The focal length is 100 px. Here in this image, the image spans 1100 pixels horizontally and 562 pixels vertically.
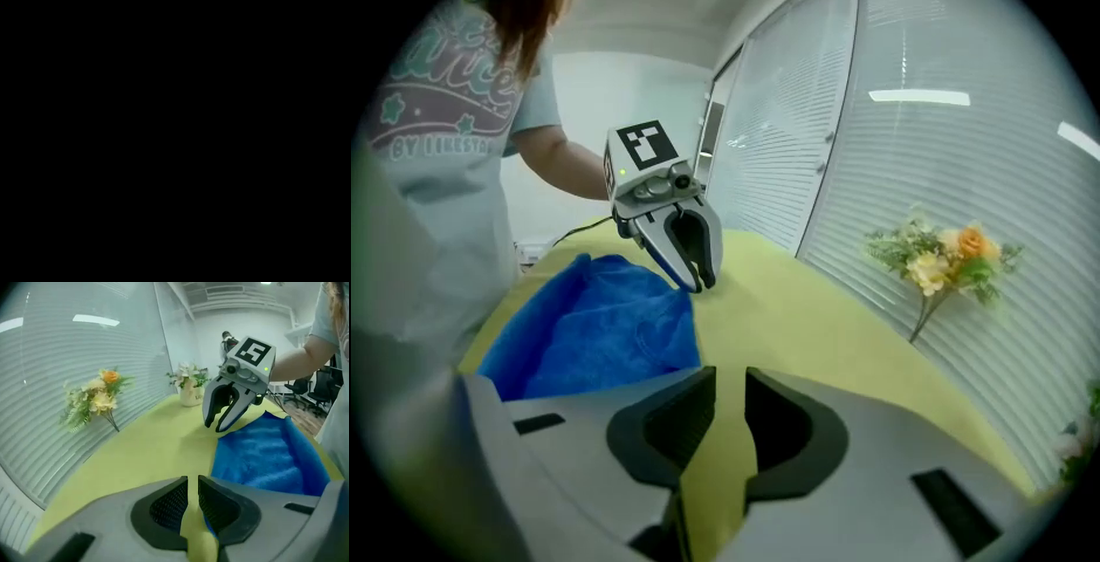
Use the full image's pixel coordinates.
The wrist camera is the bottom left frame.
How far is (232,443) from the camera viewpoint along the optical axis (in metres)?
0.162

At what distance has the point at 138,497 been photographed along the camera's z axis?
6.4 centimetres

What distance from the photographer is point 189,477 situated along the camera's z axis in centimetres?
13.5

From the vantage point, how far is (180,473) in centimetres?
14.8

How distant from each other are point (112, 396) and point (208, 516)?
14.43 inches

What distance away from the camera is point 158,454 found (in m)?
0.202

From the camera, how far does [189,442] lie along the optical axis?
0.701ft

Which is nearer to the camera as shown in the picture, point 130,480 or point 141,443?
point 130,480

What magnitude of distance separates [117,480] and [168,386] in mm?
756

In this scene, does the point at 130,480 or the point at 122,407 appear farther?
the point at 122,407

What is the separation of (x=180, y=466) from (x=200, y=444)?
0.209 feet

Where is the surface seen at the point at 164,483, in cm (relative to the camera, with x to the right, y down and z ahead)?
(-1.2, 6.0, 8.8)

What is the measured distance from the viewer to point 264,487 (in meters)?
0.076

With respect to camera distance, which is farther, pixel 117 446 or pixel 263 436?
pixel 117 446

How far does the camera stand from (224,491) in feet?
0.203

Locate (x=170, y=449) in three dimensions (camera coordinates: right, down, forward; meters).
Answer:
(-0.010, 0.059, 0.207)

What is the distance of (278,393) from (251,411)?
338.4cm

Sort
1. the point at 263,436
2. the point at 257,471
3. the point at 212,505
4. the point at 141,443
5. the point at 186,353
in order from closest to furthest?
the point at 212,505, the point at 257,471, the point at 263,436, the point at 141,443, the point at 186,353

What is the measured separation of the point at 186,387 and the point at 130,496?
38.1cm

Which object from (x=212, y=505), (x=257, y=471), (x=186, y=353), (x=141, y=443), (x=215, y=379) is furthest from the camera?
(x=186, y=353)

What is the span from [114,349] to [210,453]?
53.4cm

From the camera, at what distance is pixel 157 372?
666mm

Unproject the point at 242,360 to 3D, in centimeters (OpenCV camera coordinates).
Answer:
(11.7, -11.5, 13.7)
